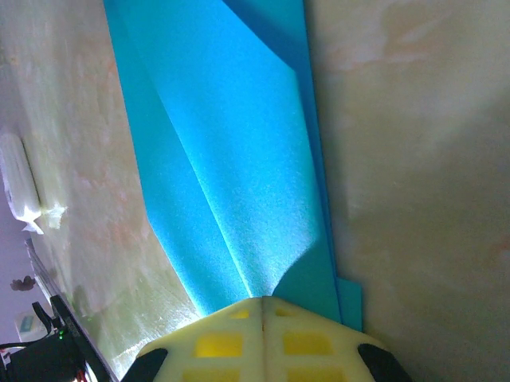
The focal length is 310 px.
Along the direction of approach, how far does the paper seen at column 232, row 159 lie ahead of the tips (inches)? Answer in JSON.
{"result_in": 0.5}
Figure out if the end effector must move up or down in its own image frame to point at the paper seen at column 232, row 159. Answer in JSON.
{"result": "up"}
